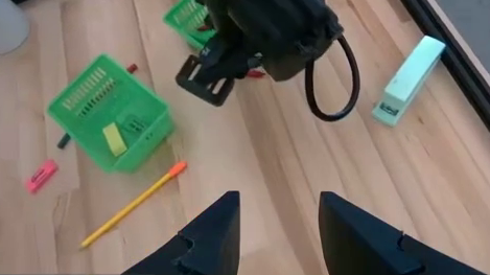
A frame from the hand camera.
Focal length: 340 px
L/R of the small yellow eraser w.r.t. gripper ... Left.
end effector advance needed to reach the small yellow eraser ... 37.1 cm.
